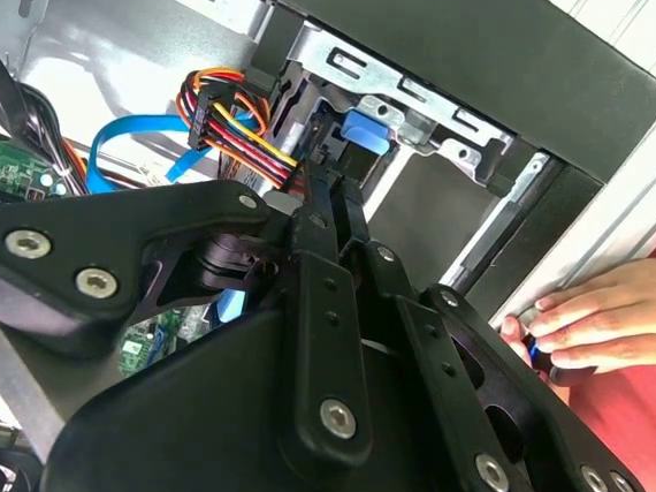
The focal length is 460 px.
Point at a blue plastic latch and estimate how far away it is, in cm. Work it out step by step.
Location: (365, 131)
Endpoints: (344, 122), (389, 144)
Apparent size = √((389 − 344)² + (144 − 122)²) = 50 px
Physical size ≈ 1.7 cm
Distance = focal length × physical size ÷ apparent size = 460 × 1.7 ÷ 50 = 15.6 cm
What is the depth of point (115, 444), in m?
0.057
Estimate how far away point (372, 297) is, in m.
0.111
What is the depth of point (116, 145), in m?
0.308
